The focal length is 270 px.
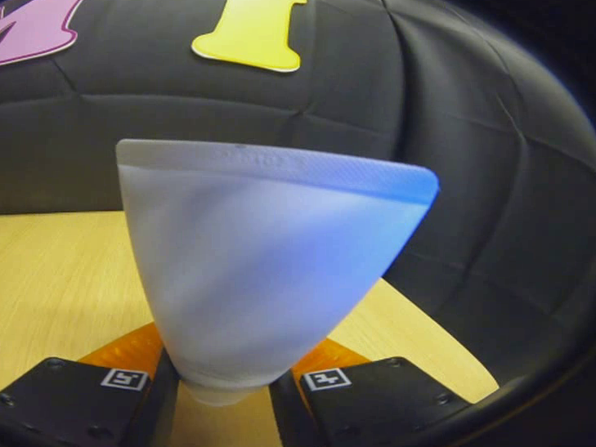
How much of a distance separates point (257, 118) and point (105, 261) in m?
0.293

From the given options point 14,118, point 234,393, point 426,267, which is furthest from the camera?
point 426,267

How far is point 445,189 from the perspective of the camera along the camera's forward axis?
0.487m

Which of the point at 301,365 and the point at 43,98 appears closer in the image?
the point at 301,365

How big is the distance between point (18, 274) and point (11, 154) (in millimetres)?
193

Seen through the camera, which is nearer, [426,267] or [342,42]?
[342,42]

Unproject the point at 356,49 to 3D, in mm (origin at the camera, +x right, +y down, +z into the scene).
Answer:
(135, -343, 364)

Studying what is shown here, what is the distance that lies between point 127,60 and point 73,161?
16.7 cm

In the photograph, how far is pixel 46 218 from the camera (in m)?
0.240

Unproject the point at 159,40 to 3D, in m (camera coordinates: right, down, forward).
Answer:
(-0.145, -0.259, 0.210)

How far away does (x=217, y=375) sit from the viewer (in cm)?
7.7

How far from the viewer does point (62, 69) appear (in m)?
0.158

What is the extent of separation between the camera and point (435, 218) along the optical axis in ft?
1.673

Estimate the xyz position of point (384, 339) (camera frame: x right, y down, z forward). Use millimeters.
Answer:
(85, 114, 205)

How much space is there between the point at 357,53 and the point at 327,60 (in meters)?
0.081

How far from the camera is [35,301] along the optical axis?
5.08 inches

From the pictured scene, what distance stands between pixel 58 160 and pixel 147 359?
1.062 ft

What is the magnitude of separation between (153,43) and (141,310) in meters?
0.340

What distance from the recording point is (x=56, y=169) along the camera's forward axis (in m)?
0.225

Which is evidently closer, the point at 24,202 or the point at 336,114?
the point at 24,202

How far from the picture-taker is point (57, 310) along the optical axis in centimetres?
13.4

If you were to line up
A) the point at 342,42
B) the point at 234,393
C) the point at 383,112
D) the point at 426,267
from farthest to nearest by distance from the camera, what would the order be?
the point at 426,267 > the point at 383,112 > the point at 342,42 > the point at 234,393

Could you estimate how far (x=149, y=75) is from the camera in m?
0.231
